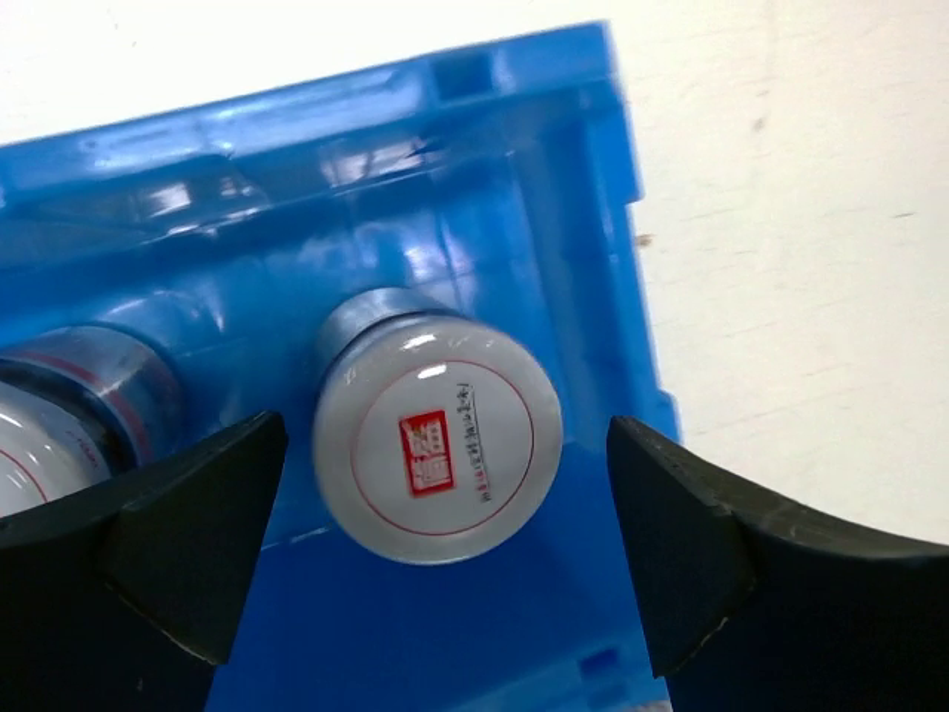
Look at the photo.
Tool tip moves 2 inches along its heading. Still short of the blue bin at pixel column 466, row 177 afterwards? True or false? True
How big is the sideways gap from the hand to the blue bin, and which way? The off-center distance of the blue bin from the gripper centerline is 0.2 inches right.
